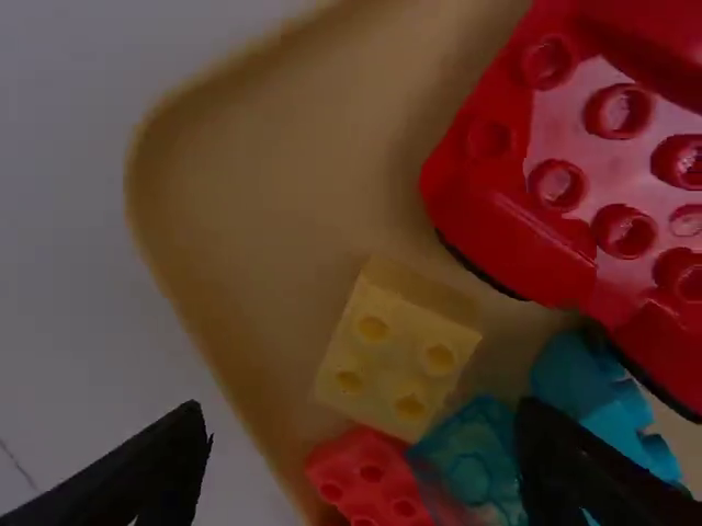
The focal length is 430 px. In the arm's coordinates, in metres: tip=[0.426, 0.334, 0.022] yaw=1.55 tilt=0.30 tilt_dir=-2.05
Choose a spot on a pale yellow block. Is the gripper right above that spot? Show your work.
Pale yellow block: at (388, 351)
Where the gripper would land: (381, 375)
Offset right in the picture ≈ 0.002 m
Offset up in the picture ≈ 0.007 m
Picture right, in the arm's axes = (cos(yaw), sin(yaw)) = (cos(1.55), sin(1.55)) = (0.021, 1.000)
Picture up, in the arm's axes = (-sin(yaw), cos(yaw)) = (-1.000, 0.021)
Move = offset right * picture right + offset up * picture up = 0.002 * (0.021, 1.000) + 0.007 * (-1.000, 0.021) = (-0.007, 0.002) m
Target = tip + move = (0.426, 0.334) + (-0.007, 0.002) = (0.419, 0.336) m
Distance to move = sqrt((-0.007)^2 + 0.002^2) = 0.007 m
Lined up (within 0.02 m)? 0.007 < 0.02, so yes
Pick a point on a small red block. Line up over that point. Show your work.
Small red block: at (366, 477)
Where the gripper would land: (381, 375)
Offset right in the picture ≈ -0.005 m
Offset up in the picture ≈ -0.042 m
Picture right, in the arm's axes = (cos(yaw), sin(yaw)) = (cos(1.55), sin(1.55)) = (0.021, 1.000)
Picture up, in the arm's axes = (-sin(yaw), cos(yaw)) = (-1.000, 0.021)
Move = offset right * picture right + offset up * picture up = -0.005 * (0.021, 1.000) + (-0.042) * (-1.000, 0.021) = (0.042, -0.006) m
Target = tip + move = (0.426, 0.334) + (0.042, -0.006) = (0.468, 0.328) m
Distance to move = sqrt(0.042^2 + (-0.006)^2) = 0.042 m
Lined up already (within 0.02 m)? 0.042 >= 0.02, so no
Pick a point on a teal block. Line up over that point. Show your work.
Teal block: at (471, 459)
Where the gripper would land: (381, 375)
Offset right in the picture ≈ 0.026 m
Offset up in the picture ≈ -0.028 m
Picture right, in the arm's axes = (cos(yaw), sin(yaw)) = (cos(1.55), sin(1.55)) = (0.021, 1.000)
Picture up, in the arm's axes = (-sin(yaw), cos(yaw)) = (-1.000, 0.021)
Move = offset right * picture right + offset up * picture up = 0.026 * (0.021, 1.000) + (-0.028) * (-1.000, 0.021) = (0.029, 0.025) m
Target = tip + move = (0.426, 0.334) + (0.029, 0.025) = (0.455, 0.359) m
Distance to move = sqrt(0.029^2 + 0.025^2) = 0.038 m
Lined up already (within 0.02 m)? 0.038 >= 0.02, so no
